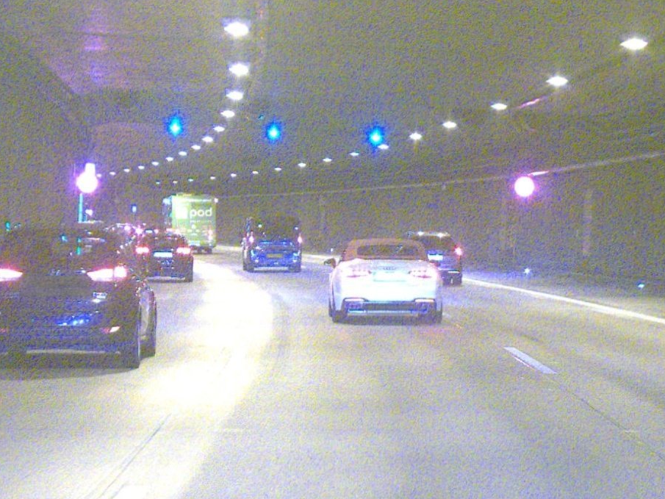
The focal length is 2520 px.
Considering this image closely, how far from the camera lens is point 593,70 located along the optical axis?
52832mm

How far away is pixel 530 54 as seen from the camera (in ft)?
161

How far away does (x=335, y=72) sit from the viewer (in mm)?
57967

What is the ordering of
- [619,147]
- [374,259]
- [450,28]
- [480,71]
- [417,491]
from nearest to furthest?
[417,491] < [374,259] < [450,28] < [480,71] < [619,147]

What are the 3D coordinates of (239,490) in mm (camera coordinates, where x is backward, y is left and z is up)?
(-14994, 551, -1422)

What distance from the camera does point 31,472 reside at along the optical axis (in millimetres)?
16100

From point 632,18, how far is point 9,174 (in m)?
14.4

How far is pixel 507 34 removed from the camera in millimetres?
44124

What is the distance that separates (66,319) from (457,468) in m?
10.4

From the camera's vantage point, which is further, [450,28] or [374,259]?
[450,28]

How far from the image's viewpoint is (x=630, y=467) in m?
16.7

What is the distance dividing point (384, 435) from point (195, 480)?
3821 millimetres

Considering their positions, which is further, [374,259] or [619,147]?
[619,147]

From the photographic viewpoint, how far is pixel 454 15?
4078 centimetres

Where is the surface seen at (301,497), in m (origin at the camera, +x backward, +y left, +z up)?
(-14.58, 0.18, -1.42)

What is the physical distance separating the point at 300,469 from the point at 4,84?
31.8 meters

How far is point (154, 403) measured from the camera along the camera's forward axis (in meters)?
22.6

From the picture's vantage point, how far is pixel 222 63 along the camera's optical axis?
56.3m

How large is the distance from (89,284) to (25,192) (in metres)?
26.8

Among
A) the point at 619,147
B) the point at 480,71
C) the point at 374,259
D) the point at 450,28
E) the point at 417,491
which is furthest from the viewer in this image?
the point at 619,147

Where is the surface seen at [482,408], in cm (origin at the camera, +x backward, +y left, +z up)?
(-2195, -131, -138)

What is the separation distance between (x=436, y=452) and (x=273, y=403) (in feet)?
16.6

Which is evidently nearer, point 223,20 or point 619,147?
point 223,20
